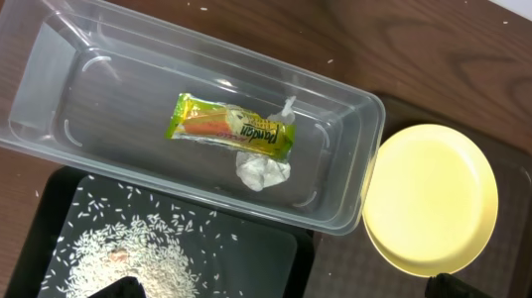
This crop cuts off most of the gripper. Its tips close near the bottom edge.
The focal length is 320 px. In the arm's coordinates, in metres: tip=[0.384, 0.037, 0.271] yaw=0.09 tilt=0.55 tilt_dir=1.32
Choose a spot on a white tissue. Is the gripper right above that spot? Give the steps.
White tissue: at (262, 172)
Going straight down, the gripper lands at: (232, 223)
Offset right in the image: about 0.029 m
Offset up in the image: about 0.057 m
Image right, in the arm's axes = (cos(yaw), sin(yaw)) = (cos(0.09), sin(0.09)) = (0.996, 0.090)
Image up, in the arm's axes = (-sin(yaw), cos(yaw)) = (-0.090, 0.996)
Move = offset right * image right + offset up * image up = 0.029 * (0.996, 0.090) + 0.057 * (-0.090, 0.996) = (0.024, 0.059) m
Target = tip + move = (0.384, 0.037) + (0.024, 0.059) = (0.408, 0.096) m
Distance to move = sqrt(0.024^2 + 0.059^2) = 0.064 m
Lined up (within 0.02 m)? 0.064 >= 0.02, so no
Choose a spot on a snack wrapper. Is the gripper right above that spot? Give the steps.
Snack wrapper: at (206, 122)
Going straight down, the gripper lands at: (232, 223)
Offset right in the image: about -0.030 m
Offset up in the image: about 0.107 m
Image right, in the arm's axes = (cos(yaw), sin(yaw)) = (cos(0.09), sin(0.09)) = (0.996, 0.090)
Image up, in the arm's axes = (-sin(yaw), cos(yaw)) = (-0.090, 0.996)
Move = offset right * image right + offset up * image up = -0.030 * (0.996, 0.090) + 0.107 * (-0.090, 0.996) = (-0.040, 0.104) m
Target = tip + move = (0.384, 0.037) + (-0.040, 0.104) = (0.344, 0.141) m
Distance to move = sqrt((-0.040)^2 + 0.104^2) = 0.111 m
Lined up (within 0.02 m)? 0.111 >= 0.02, so no
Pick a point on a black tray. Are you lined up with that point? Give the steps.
Black tray: at (291, 253)
Going straight down, the gripper lands at: (232, 223)
Offset right in the image: about 0.068 m
Offset up in the image: about -0.036 m
Image right, in the arm's axes = (cos(yaw), sin(yaw)) = (cos(0.09), sin(0.09)) = (0.996, 0.090)
Image up, in the arm's axes = (-sin(yaw), cos(yaw)) = (-0.090, 0.996)
Move = offset right * image right + offset up * image up = 0.068 * (0.996, 0.090) + (-0.036) * (-0.090, 0.996) = (0.071, -0.030) m
Target = tip + move = (0.384, 0.037) + (0.071, -0.030) = (0.455, 0.007) m
Distance to move = sqrt(0.071^2 + (-0.030)^2) = 0.077 m
Lined up (within 0.02 m)? 0.077 >= 0.02, so no
